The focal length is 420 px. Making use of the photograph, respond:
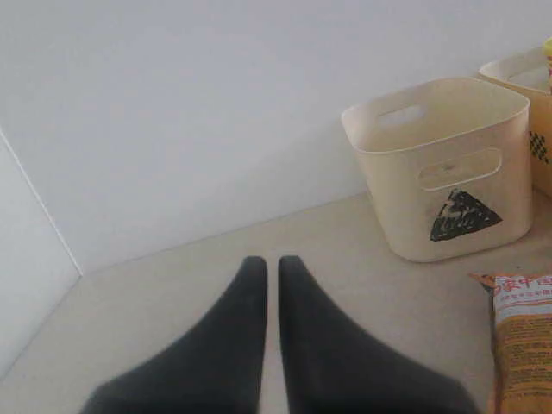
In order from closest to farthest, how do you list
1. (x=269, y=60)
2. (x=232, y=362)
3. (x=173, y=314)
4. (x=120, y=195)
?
(x=232, y=362) < (x=173, y=314) < (x=269, y=60) < (x=120, y=195)

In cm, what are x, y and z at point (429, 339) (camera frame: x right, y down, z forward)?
(13.7, 13.5, 37.9)

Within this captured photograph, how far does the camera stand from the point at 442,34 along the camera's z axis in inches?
23.53

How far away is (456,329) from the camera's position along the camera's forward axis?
0.379 metres

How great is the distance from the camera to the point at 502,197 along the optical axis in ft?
1.414

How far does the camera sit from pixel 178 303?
56.4 centimetres

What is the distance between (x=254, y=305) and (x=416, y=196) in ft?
1.242

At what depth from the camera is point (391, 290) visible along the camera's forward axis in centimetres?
45.5

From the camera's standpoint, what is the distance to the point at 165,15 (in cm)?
59.2

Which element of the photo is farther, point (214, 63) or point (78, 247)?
point (78, 247)

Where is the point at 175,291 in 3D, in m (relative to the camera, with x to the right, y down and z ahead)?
(-0.138, 0.145, 0.596)

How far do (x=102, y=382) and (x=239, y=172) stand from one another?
0.350m

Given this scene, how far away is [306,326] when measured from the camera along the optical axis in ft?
0.255

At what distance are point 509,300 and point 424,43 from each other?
1.303ft

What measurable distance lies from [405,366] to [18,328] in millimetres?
692

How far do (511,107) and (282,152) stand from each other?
1.058ft

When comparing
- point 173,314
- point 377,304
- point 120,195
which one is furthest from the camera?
point 120,195

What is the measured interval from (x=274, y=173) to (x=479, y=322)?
1.264 ft

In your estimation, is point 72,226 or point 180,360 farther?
point 72,226

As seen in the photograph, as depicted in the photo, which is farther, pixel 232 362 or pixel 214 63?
pixel 214 63

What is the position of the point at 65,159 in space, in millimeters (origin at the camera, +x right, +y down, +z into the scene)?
(-333, -44, 684)

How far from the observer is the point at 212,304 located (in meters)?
0.535

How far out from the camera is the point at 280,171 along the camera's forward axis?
686mm
